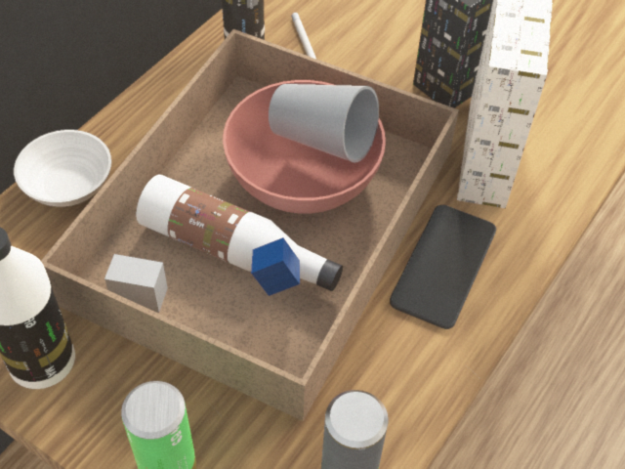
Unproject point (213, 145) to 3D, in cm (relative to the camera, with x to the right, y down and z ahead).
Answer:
(-12.1, -10.9, 112.3)

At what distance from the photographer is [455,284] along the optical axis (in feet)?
3.289

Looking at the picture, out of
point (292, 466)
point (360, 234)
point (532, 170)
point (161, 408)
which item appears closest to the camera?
point (161, 408)

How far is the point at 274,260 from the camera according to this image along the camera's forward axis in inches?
36.49

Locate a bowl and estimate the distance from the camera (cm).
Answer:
[62,167], 109.4 cm

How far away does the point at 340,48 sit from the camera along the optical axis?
4.056 ft

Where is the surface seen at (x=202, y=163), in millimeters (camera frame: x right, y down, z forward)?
(-132, -85, 1104)

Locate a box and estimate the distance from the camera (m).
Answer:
(504,99), 0.943 m

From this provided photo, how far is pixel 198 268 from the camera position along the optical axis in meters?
1.014

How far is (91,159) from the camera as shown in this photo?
1093 mm

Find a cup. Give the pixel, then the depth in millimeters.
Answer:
[326, 117], 998 millimeters

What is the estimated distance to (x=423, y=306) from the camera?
0.985 metres

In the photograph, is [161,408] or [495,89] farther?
[495,89]

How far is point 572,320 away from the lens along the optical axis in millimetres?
1971

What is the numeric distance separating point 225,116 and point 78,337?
0.346m

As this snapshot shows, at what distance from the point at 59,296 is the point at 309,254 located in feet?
0.872

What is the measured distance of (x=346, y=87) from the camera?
1011 mm

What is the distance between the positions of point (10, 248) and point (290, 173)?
1.293ft

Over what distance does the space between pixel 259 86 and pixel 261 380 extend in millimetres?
447

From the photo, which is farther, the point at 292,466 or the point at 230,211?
the point at 230,211

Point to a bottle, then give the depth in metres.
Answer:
[20, 311], 0.814 metres
